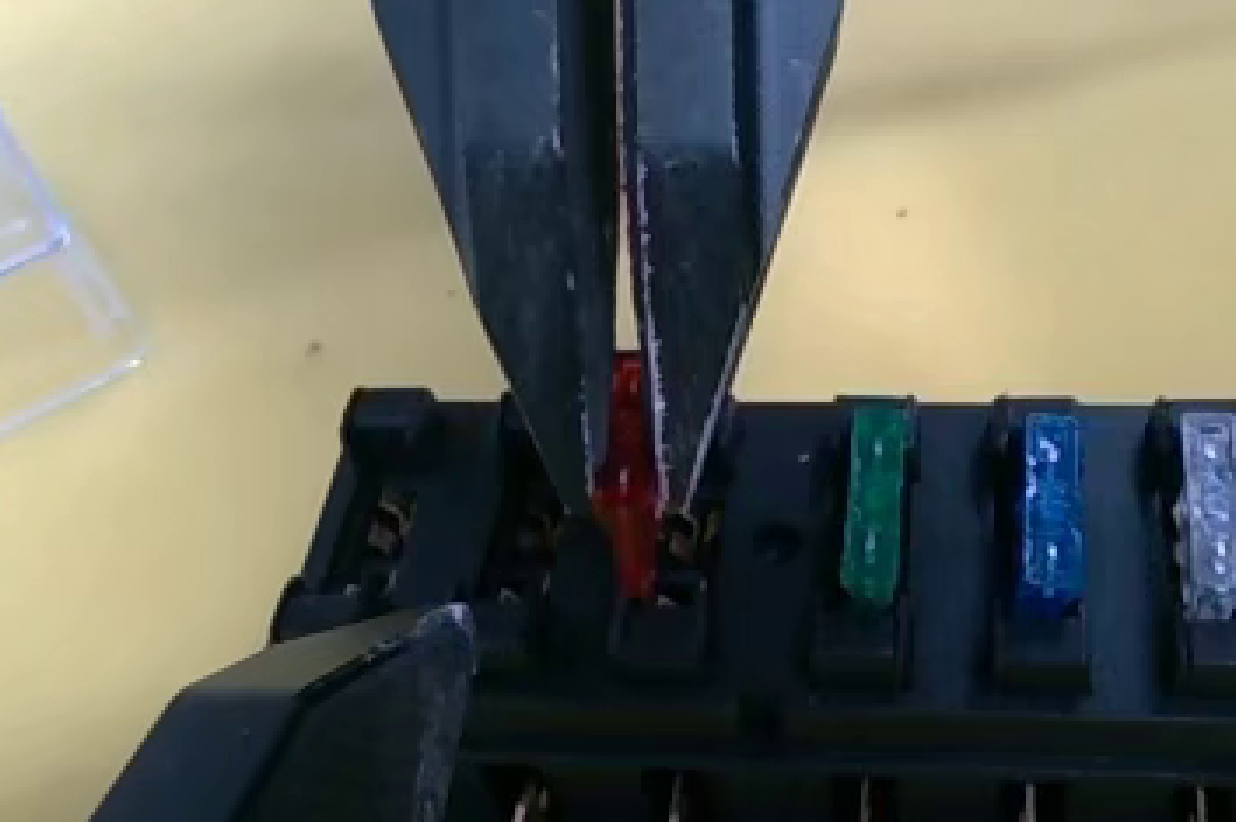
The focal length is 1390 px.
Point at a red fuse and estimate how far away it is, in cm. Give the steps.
Location: (625, 498)
Edges: (625, 355), (625, 592)
Span in the image = 592 − 355 = 237 px
Actual span ≈ 2.0 cm
Depth = focal length × actual span ÷ span in the image = 1390 × 2.0 ÷ 237 = 11.7 cm
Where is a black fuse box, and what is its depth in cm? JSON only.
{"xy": [744, 743], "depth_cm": 11.7}
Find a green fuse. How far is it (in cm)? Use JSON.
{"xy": [884, 428], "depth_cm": 12.2}
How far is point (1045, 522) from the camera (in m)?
0.117
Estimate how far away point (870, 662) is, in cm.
11.3
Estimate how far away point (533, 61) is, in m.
0.098
